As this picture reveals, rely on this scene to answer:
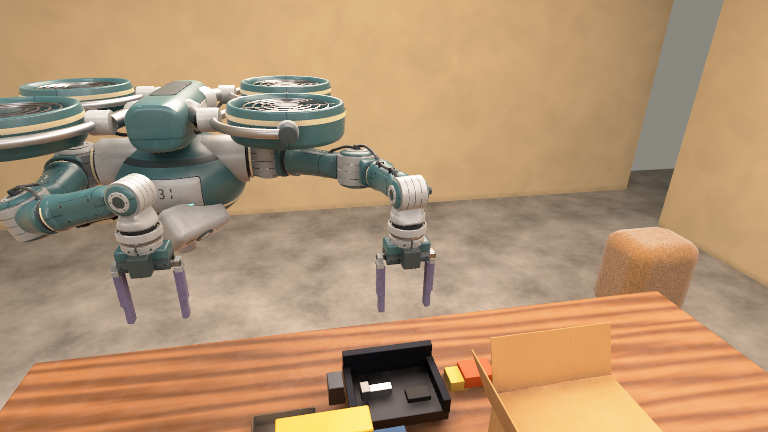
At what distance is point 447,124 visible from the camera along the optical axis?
4.039m

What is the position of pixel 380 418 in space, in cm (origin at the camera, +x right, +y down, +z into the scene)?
(-0.8, 43.9, 96.5)

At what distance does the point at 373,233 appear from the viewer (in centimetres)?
368.5

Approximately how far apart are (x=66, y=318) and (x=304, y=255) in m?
1.490

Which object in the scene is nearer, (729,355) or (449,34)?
(729,355)

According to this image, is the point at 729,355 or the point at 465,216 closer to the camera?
the point at 729,355

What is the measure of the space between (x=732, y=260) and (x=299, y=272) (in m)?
3.146

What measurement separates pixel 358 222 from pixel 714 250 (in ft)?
9.163

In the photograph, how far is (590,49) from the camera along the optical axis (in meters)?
4.024

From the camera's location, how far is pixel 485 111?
406.2 centimetres

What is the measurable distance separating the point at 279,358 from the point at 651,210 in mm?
4155

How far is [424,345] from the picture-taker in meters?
1.085

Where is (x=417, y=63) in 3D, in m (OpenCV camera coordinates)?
(0.284, -1.291, 3.765)

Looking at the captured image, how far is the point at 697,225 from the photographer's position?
11.547ft

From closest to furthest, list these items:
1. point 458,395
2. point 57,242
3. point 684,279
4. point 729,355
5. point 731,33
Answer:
point 458,395, point 729,355, point 684,279, point 731,33, point 57,242

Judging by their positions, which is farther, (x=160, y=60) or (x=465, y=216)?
(x=465, y=216)

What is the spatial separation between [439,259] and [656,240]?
4.825ft

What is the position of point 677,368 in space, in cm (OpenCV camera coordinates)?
(77.9, 40.5, 118.0)

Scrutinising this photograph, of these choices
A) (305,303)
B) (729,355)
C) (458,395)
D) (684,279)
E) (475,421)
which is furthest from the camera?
(305,303)

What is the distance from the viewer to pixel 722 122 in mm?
3256

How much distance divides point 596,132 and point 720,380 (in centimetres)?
368.3

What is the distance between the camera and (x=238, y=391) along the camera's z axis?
1086 mm

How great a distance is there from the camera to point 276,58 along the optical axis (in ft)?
11.576
